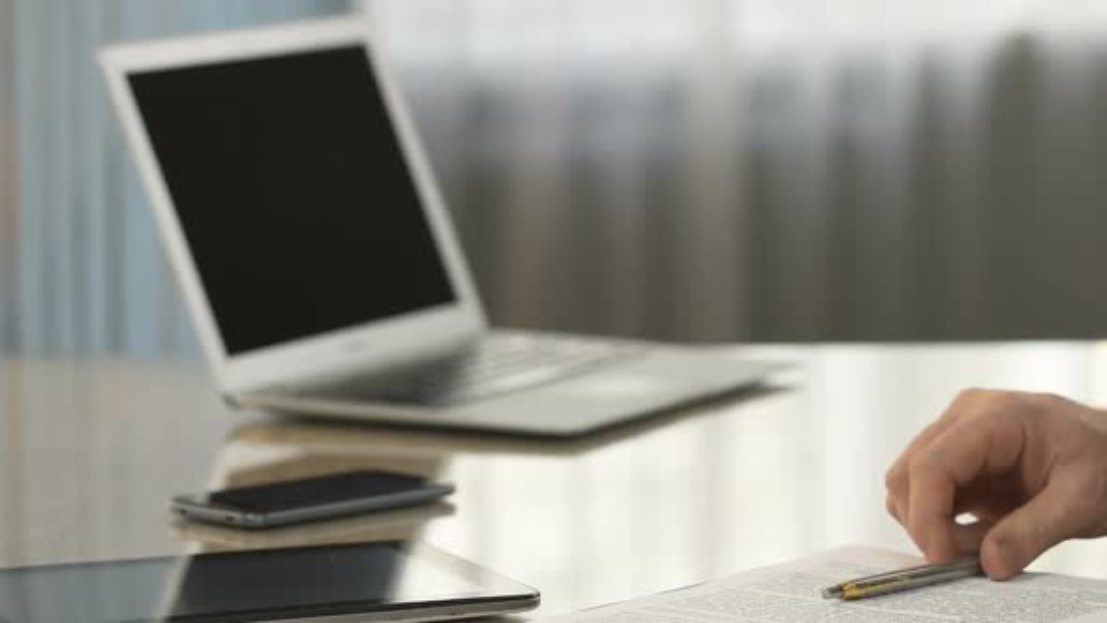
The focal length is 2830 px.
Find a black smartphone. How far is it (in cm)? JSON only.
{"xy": [308, 498], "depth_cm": 132.1}
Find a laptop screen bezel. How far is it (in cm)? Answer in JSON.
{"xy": [182, 261], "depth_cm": 159.1}
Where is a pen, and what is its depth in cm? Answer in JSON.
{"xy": [903, 580], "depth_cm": 116.9}
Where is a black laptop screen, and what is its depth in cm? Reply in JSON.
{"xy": [293, 196], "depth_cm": 168.0}
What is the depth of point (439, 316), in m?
1.779
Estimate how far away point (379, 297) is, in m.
1.730
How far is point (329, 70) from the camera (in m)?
1.750
